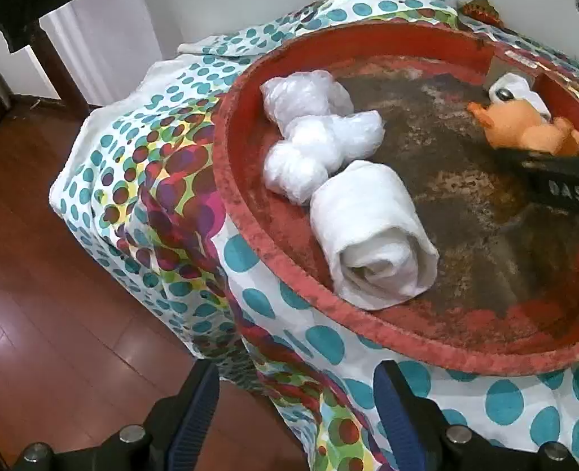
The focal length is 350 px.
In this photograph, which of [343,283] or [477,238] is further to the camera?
[477,238]

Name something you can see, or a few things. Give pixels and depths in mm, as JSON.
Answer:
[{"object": "dotted cloth", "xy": [516, 403], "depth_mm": 136}, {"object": "rolled white towel", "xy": [372, 242], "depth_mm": 137}, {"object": "round red tray", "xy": [245, 222], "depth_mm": 165}, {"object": "orange toy dinosaur", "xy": [527, 129], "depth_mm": 180}]

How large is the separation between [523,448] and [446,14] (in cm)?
45.2

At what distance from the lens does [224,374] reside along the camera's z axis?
1.741 feet

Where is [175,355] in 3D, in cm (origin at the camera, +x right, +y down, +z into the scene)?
(-27.4, 28.0, 75.5)

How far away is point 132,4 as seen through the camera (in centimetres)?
69.8

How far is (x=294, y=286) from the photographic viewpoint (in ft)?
0.48

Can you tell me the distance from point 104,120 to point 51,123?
4.505ft

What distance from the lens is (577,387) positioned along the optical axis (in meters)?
0.13

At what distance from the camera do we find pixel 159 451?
64mm

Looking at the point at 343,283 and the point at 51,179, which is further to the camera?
the point at 51,179

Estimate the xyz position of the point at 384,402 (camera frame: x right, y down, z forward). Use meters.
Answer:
(0.030, 0.053, 0.098)

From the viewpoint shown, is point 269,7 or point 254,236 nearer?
point 254,236

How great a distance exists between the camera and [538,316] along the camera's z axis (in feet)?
0.53

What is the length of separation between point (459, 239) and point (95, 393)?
2.906 ft

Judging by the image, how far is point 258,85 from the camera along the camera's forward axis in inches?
9.68

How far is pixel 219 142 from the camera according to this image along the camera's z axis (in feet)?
0.66

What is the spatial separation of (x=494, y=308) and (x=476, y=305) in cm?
1.2
